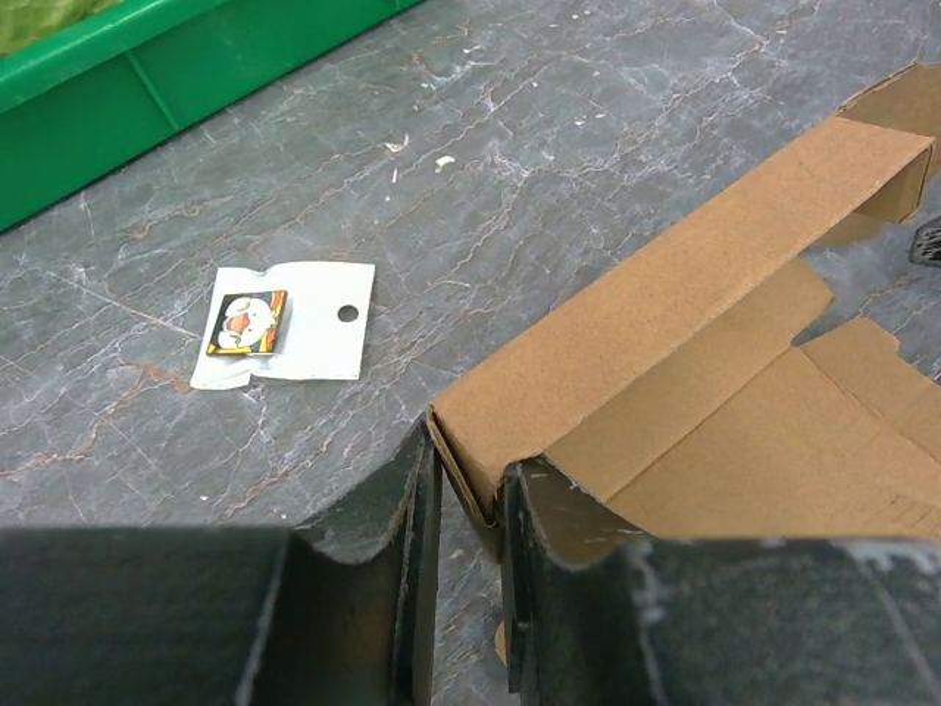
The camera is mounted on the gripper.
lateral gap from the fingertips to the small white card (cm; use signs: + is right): -5.7
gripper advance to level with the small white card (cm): 6.5
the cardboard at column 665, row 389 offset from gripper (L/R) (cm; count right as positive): +6.6
